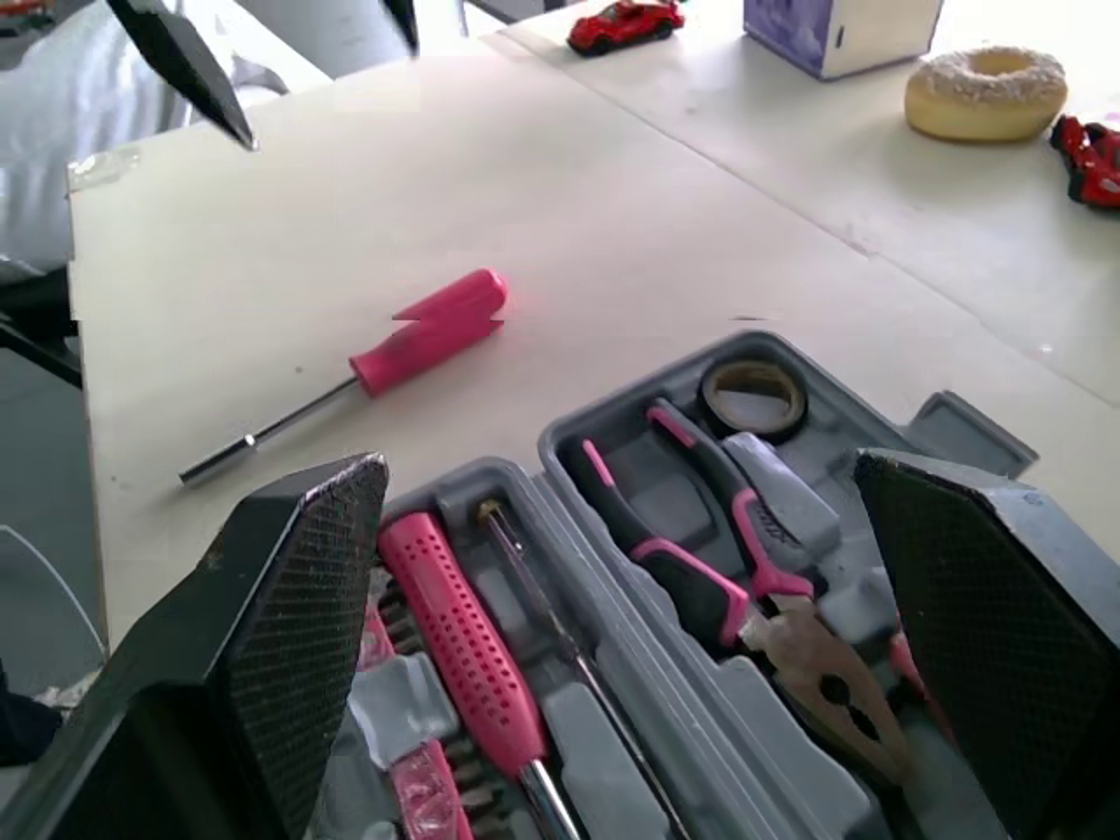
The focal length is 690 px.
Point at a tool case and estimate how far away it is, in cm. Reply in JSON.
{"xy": [737, 760], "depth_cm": 18.9}
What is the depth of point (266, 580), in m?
0.064
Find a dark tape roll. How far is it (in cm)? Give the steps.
Location: (760, 377)
Edges: (700, 400), (807, 400)
Size in pixels = 807 - 700 = 107 px
True size: about 4.3 cm
Depth = focal length * true size / size in pixels = 690 * 4.3 / 107 = 27.7 cm
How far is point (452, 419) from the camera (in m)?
0.314
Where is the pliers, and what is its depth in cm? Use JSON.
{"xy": [830, 683], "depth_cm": 20.4}
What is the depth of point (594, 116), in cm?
49.9
